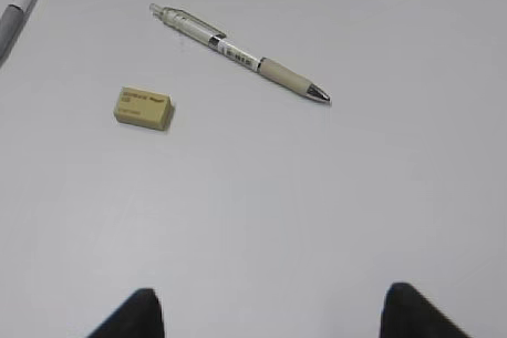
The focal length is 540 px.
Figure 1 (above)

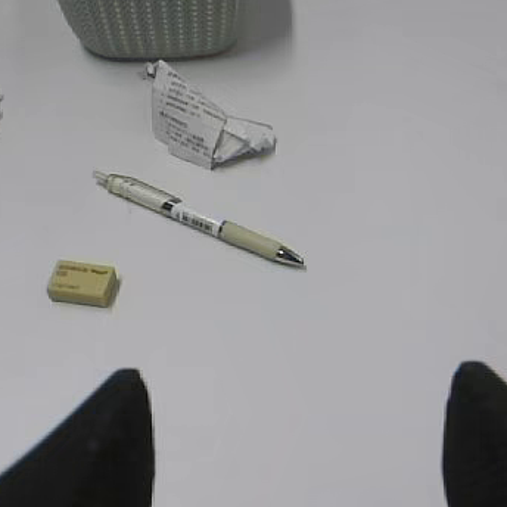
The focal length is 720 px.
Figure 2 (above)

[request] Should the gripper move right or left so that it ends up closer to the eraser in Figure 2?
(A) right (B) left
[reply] B
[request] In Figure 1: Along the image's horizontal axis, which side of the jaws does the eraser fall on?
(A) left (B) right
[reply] A
